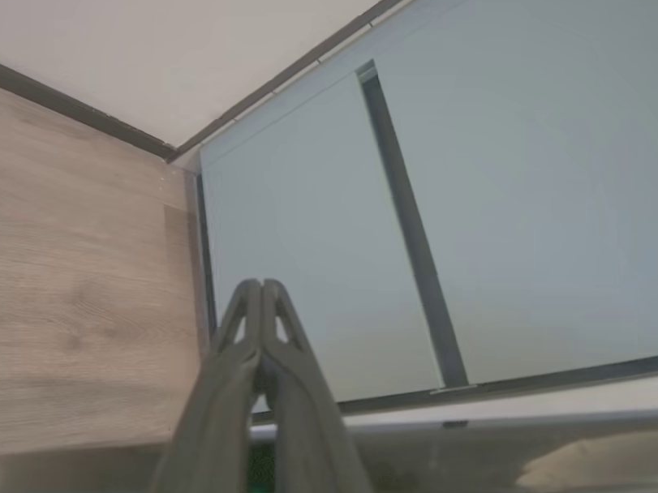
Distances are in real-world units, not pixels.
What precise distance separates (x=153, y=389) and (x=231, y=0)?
667 millimetres

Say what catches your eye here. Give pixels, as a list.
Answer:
- grey ledge [486,450]

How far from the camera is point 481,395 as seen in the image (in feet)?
1.53

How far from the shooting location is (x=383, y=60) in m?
0.64

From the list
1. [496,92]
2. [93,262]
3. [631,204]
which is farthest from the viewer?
[93,262]

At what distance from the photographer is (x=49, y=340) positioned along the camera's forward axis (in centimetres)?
54.9

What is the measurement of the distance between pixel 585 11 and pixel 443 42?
167 mm

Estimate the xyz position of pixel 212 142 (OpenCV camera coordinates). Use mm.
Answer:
(-255, -230, 849)

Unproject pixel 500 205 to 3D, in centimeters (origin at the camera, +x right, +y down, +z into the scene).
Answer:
(20.0, -4.9, 50.0)

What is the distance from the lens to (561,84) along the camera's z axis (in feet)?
1.61

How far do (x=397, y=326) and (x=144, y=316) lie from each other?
1.532 ft

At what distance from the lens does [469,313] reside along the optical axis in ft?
1.62

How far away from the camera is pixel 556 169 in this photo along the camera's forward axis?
1.562 ft

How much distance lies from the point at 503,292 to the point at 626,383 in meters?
0.14

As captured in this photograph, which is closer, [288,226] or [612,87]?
[612,87]

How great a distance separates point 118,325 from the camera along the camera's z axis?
660mm

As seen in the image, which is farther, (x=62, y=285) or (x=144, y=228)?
(x=144, y=228)

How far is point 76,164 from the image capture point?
0.69m
